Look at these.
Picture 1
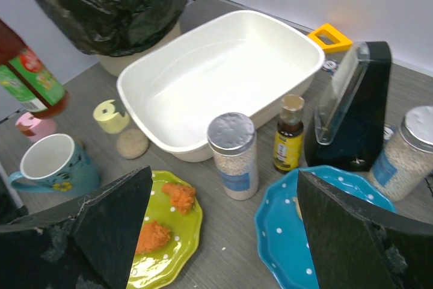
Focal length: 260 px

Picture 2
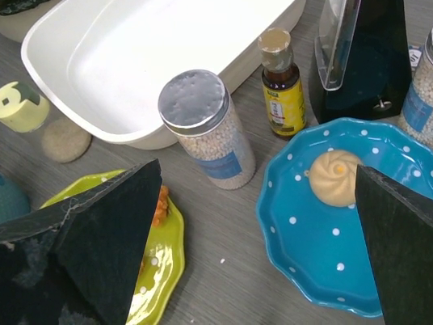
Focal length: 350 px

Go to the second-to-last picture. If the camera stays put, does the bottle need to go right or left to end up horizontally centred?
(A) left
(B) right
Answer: (B)
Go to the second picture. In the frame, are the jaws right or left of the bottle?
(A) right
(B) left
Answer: (B)
